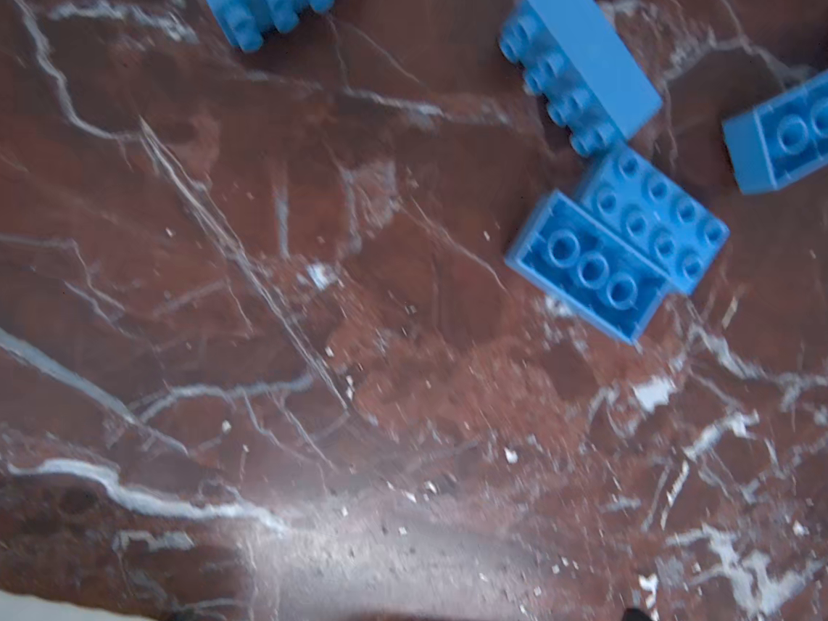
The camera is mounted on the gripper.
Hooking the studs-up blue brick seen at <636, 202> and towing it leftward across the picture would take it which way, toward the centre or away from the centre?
toward the centre

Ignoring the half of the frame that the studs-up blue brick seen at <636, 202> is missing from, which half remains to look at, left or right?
right

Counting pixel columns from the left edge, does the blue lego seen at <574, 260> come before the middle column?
no

